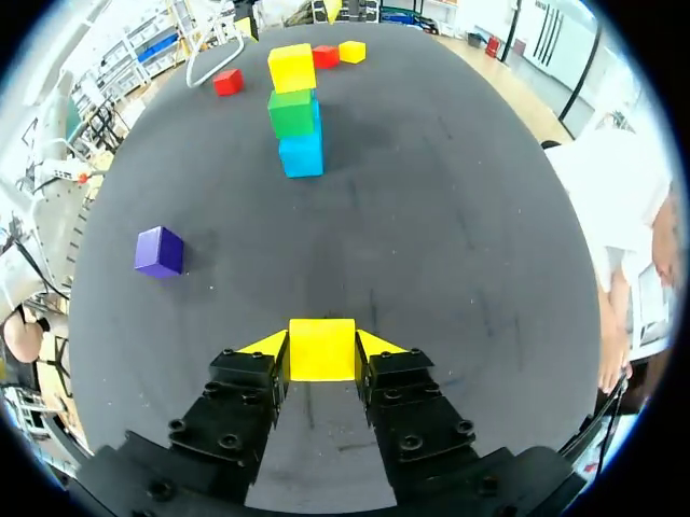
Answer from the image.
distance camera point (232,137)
Roughly 20.5 cm.
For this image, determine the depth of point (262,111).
Roughly 21.8 cm.
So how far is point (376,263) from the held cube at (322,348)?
Roughly 7.1 cm.
